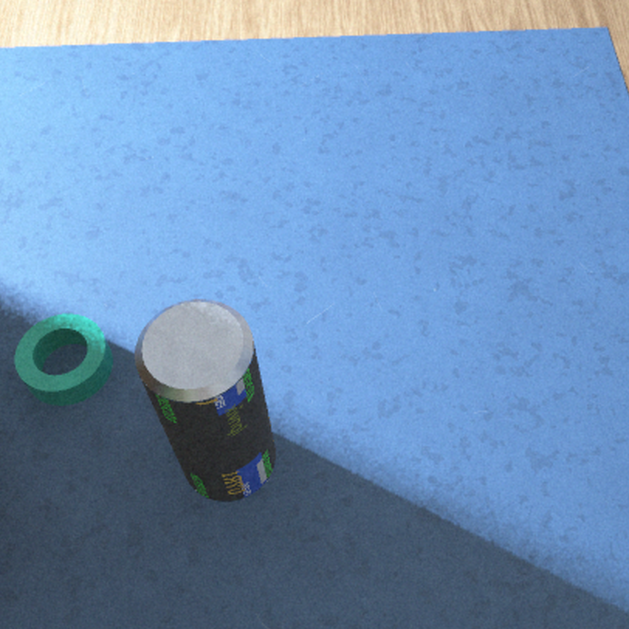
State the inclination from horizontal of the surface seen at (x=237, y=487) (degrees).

90°

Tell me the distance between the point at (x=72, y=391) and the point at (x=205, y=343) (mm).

159 mm

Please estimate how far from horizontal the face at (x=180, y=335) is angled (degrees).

0°

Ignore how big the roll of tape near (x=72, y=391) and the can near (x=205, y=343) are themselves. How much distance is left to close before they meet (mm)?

67 mm

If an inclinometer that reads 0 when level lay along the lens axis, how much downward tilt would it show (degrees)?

58°

